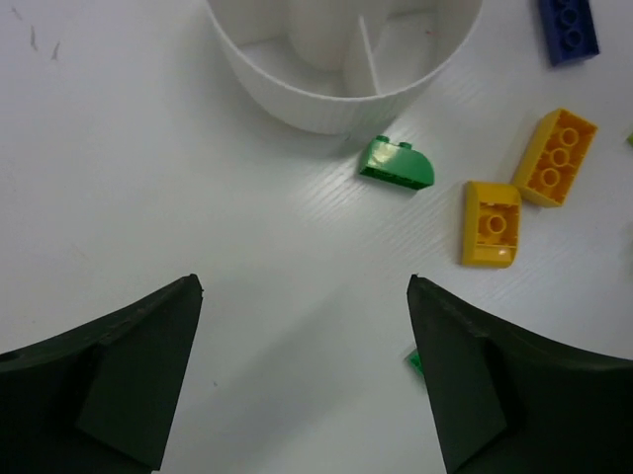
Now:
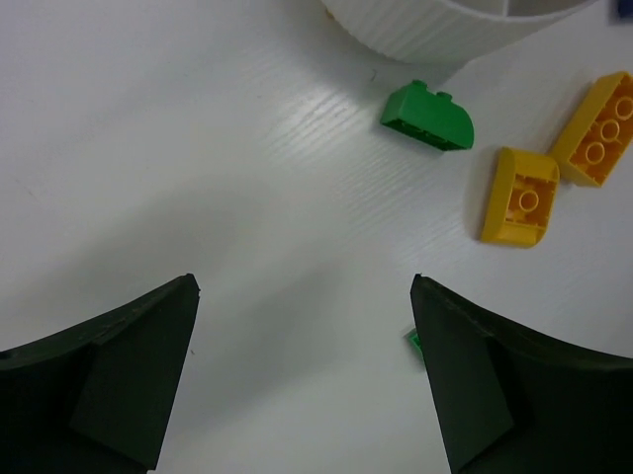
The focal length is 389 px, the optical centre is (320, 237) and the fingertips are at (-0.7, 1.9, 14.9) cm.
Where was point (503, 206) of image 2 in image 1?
[474, 231]
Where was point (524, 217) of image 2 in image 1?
[495, 239]
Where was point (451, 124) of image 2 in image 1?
[414, 167]
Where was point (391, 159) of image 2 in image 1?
[371, 201]
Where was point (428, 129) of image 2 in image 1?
[397, 173]
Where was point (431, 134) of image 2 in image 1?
[400, 177]
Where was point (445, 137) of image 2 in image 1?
[412, 178]
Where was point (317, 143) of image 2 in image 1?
[308, 196]
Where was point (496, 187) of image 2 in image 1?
[467, 216]
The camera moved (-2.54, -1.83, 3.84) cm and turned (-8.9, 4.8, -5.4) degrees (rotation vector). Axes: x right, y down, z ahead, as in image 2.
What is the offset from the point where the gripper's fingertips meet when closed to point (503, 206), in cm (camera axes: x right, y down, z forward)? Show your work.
In image 1: (474, 231)
Lens distortion: small
Without the rotation = (474, 231) rotated by (8.9, -4.8, 5.4) degrees = (442, 184)
Parallax in x = 442 - 503 = -61 px
Pixels from centre = 442 - 320 = 122 px
Depth = (focal length * move right - pixels from centre * move ahead) / parallax = (389 * (-2.54) - 122 * 3.84) / (-61) = (-988.06 - 468.48) / (-61) = -1456.54 / (-61) = 23.9 cm
Right of the camera: about 11.4 cm
Down from the camera: about -1.9 cm
Offset = (right, down, depth) - fingertips = (11.4, -1.9, 23.9) - (-0.7, 1.9, 14.9) = (12.1, -3.8, 9.0) cm
If I closed now, would that point be between the fingertips? no
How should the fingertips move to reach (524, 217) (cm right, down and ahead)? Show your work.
In image 1: (495, 239)
Lens distortion: small
Without the rotation = (495, 239) rotated by (8.9, -4.8, 5.4) degrees = (460, 194)
Parallax in x = 460 - 524 = -64 px
Pixels from centre = 460 - 320 = 140 px
Depth = (focal length * move right - pixels from centre * move ahead) / parallax = (389 * (-2.54) - 140 * 3.84) / (-64) = (-988.06 - 537.6) / (-64) = -1525.66 / (-64) = 23.8 cm
Right of the camera: about 12.6 cm
Down from the camera: about -1.2 cm
Offset = (right, down, depth) - fingertips = (12.6, -1.2, 23.8) - (-0.7, 1.9, 14.9) = (13.3, -3.1, 8.9) cm
If I closed now, would that point be between the fingertips? no
